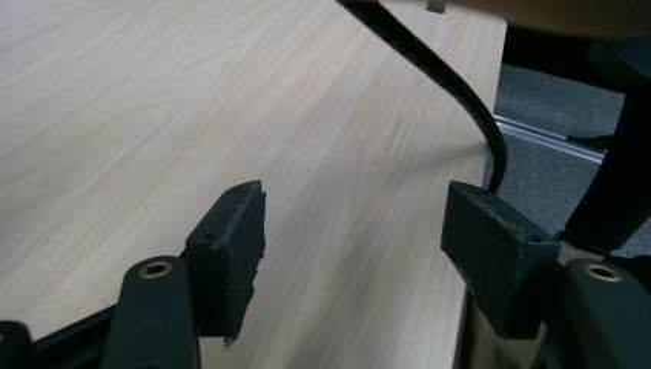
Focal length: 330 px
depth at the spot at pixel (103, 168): 21 cm
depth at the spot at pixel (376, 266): 18 cm
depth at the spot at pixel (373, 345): 16 cm
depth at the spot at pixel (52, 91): 26 cm
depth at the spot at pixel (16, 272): 17 cm
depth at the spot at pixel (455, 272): 18 cm
